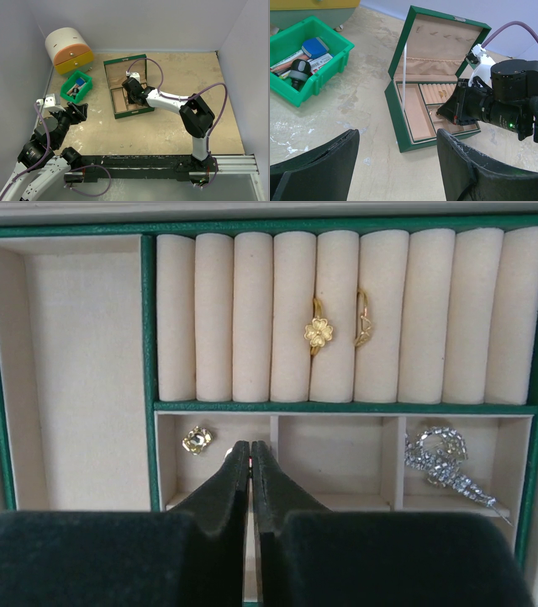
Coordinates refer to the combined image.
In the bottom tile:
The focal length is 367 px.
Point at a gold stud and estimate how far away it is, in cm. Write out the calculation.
Position in the image: (197, 440)
Edge pixels: (187, 450), (208, 429)
Size in pixels = √((208 - 187)² + (450 - 429)²) = 30 px
True size ≈ 1.3 cm
Depth = focal length · true size / size in pixels = 367 · 1.3 / 30 = 15.9 cm
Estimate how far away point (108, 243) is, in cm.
14.0
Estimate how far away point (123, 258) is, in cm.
14.7
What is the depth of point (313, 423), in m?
0.154
